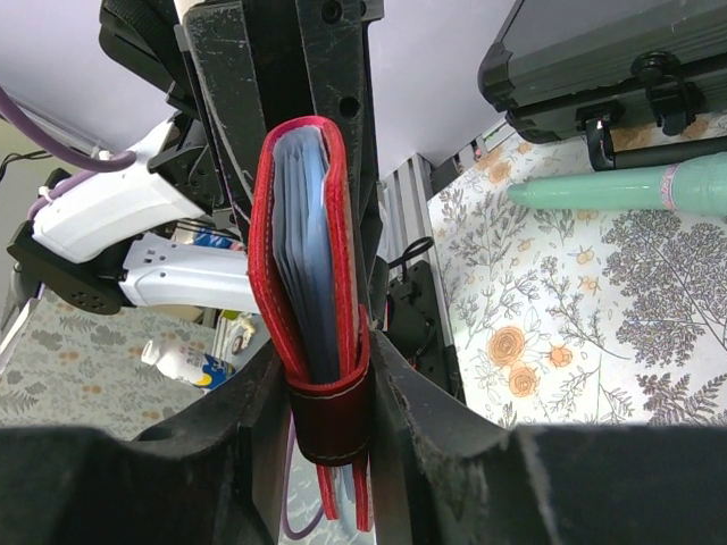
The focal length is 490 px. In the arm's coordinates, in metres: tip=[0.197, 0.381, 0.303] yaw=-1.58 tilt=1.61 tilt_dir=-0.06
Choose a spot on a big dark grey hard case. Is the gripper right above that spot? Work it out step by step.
Big dark grey hard case: pixel (641, 47)
Where the gripper would land: (715, 531)
Error right in the image: about 0.131 m (as if seen from straight overhead; perspective puts the point's pixel left of the landing spot)
Error up in the image: about 0.286 m
Image right, in the arm's axes = (cos(yaw), sin(yaw)) = (cos(-1.58), sin(-1.58)) = (-0.009, -1.000)
Image up, in the arm's axes = (-sin(yaw), cos(yaw)) = (1.000, -0.009)
Move = error right * image right + error up * image up = 0.131 * (-0.009, -1.000) + 0.286 * (1.000, -0.009) = (0.285, -0.134) m
Goal = tip + move = (0.197, 0.381) + (0.285, -0.134) = (0.482, 0.247) m
Length of the move = sqrt(0.285^2 + (-0.134)^2) = 0.315 m
Lined up (within 0.02 m)? 0.315 >= 0.02, so no
